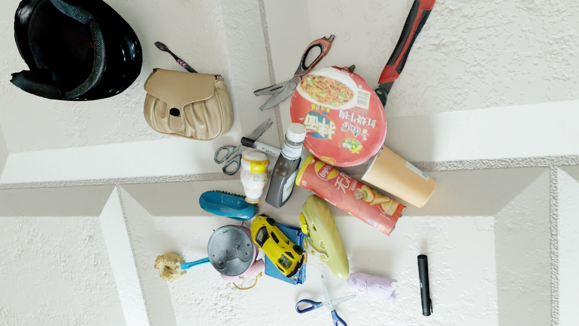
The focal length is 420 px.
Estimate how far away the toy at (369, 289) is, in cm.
88.1
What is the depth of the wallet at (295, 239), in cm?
94.2
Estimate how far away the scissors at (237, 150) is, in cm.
93.0
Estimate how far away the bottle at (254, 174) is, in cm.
90.9
